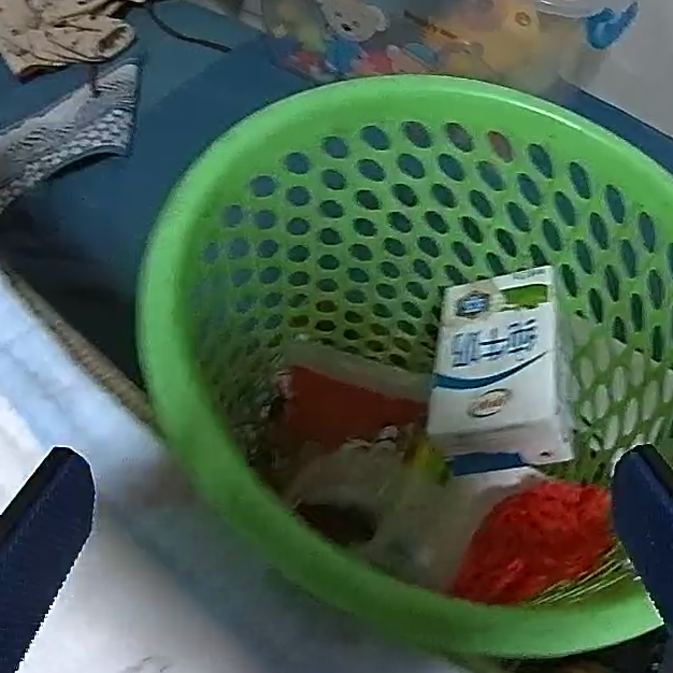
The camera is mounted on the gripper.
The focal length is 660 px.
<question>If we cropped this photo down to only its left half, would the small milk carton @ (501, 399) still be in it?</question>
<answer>no</answer>
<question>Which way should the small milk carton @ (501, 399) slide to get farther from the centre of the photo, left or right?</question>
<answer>right</answer>
